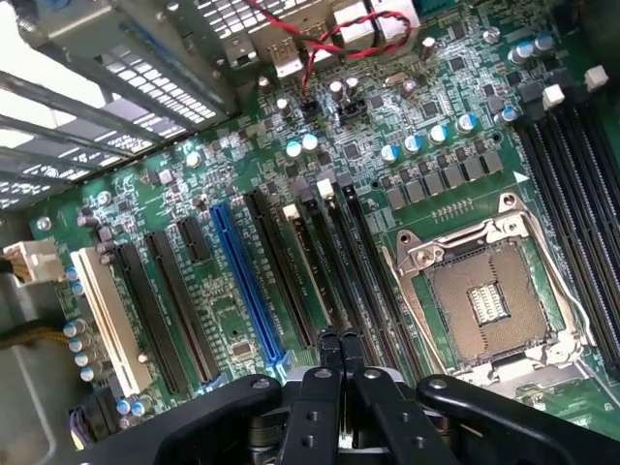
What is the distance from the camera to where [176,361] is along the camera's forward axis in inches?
8.54

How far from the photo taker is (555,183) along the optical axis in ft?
0.626

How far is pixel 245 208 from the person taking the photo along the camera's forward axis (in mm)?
211

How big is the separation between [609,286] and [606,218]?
0.112 ft

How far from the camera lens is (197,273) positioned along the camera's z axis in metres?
0.216

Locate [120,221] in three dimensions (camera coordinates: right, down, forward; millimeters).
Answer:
(-109, -9, 220)

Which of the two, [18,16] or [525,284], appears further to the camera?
[525,284]

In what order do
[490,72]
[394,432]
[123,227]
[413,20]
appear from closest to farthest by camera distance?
[394,432]
[413,20]
[490,72]
[123,227]

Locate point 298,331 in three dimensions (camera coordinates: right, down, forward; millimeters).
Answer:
(-6, 50, 201)

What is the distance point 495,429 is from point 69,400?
0.225 m

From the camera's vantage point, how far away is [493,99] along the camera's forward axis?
0.630 feet

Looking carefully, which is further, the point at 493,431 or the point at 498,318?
the point at 498,318

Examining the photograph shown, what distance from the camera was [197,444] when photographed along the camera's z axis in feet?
0.276

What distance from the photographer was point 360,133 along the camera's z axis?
0.664ft

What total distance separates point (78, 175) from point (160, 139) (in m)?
0.052

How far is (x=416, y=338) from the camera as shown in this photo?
0.664 feet

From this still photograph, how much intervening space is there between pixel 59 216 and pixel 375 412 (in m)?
0.218

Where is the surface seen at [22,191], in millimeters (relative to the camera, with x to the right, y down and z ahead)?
(-151, -24, 199)

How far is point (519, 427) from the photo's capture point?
0.082m

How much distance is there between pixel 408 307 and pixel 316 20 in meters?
0.150

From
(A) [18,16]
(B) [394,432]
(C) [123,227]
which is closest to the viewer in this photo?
(B) [394,432]

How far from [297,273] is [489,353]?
0.109m
